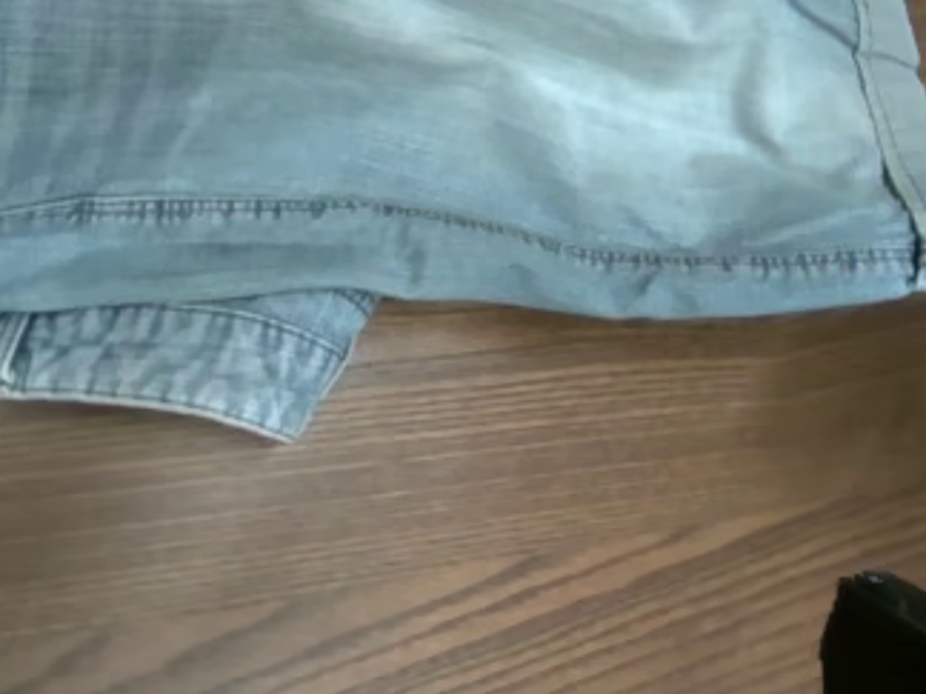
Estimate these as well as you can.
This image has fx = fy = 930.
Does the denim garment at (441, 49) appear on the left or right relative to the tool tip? right
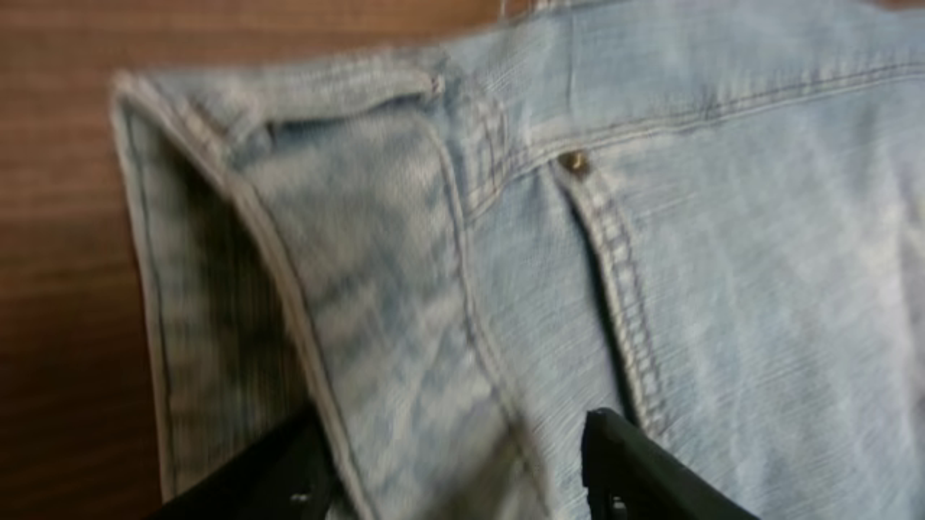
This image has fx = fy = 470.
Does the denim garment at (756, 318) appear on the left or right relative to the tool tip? right
